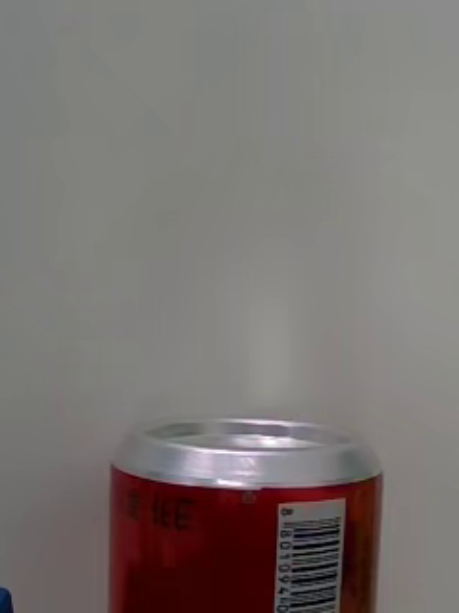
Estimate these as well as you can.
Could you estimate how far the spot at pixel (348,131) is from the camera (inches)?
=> 7.1
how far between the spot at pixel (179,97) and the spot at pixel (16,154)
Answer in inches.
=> 1.5
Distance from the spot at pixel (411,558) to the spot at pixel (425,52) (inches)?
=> 4.9
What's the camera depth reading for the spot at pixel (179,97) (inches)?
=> 6.8
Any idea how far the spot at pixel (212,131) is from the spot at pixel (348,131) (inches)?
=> 1.3
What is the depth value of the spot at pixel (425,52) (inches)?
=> 7.3
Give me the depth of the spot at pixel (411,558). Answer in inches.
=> 7.1
